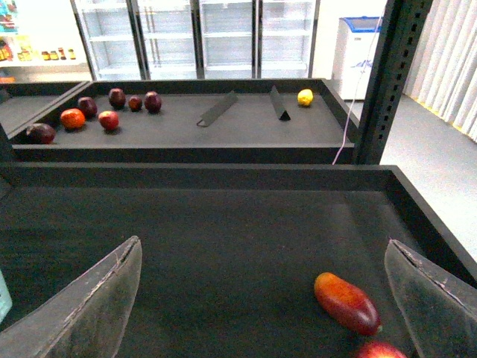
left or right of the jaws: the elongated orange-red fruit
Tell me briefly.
Going by the photo, right.
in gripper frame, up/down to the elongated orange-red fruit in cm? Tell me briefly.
Go 34.0 centimetres down.
